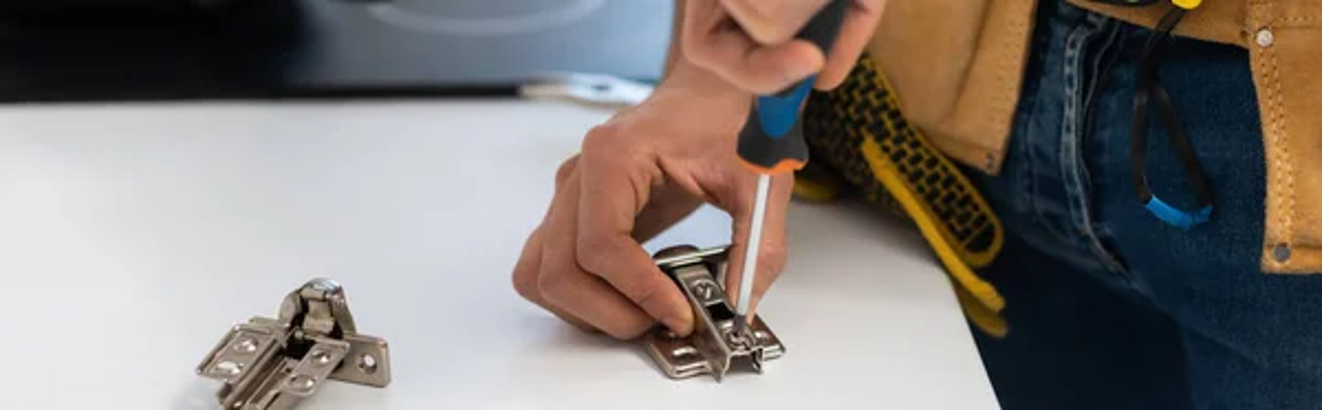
| the metal screwdriver shaft near (x=752, y=254) camera distance | 1.06 metres. |
| point (x=373, y=65) z distance from camera | 1.42 metres. |
| point (x=336, y=12) depth estimate | 1.51 metres. |
| distance from camera to point (x=516, y=122) | 1.36 metres. |
| camera range to point (x=386, y=38) | 1.46 metres. |
